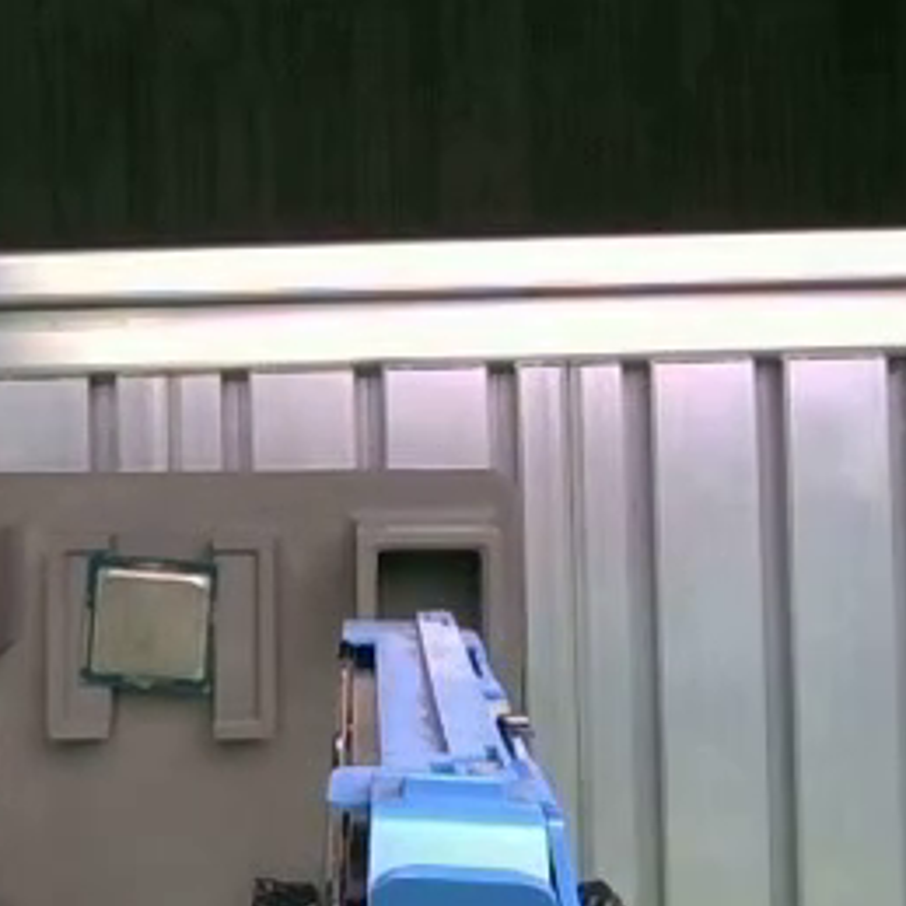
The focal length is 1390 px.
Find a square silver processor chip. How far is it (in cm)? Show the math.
Location: (145, 603)
Edges: (146, 686), (152, 560)
Apparent size = √((152 − 146)² + (686 − 560)²) = 126 px
Actual size ≈ 3.6 cm
Depth = focal length × actual size ÷ apparent size = 1390 × 3.6 ÷ 126 = 39.7 cm
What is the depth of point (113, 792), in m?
0.40
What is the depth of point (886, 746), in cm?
40.8
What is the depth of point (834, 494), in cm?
41.0
